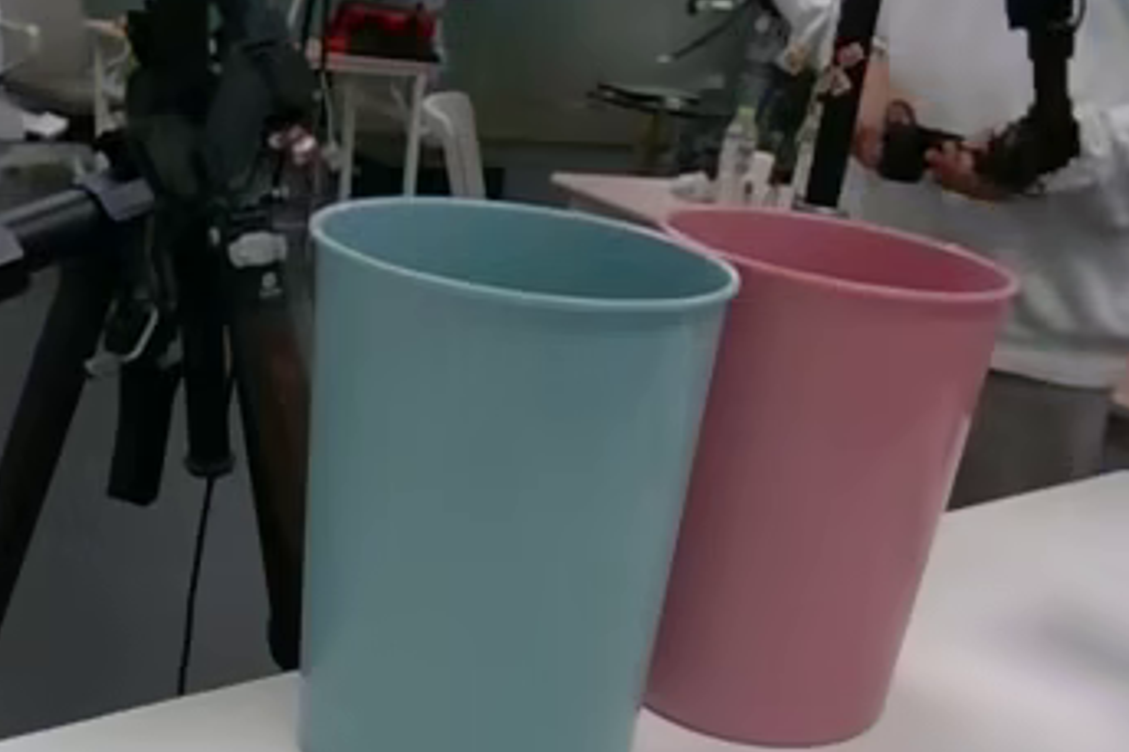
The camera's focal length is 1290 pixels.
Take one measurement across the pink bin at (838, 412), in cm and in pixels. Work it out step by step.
True span ≈ 24.3 cm
Edges: (821, 743), (843, 224)
Apparent span = sqrt((843 - 821)^2 + (743 - 224)^2) = 519 px
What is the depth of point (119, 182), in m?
0.604
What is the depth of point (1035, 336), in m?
1.253
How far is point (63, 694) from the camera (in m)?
1.828
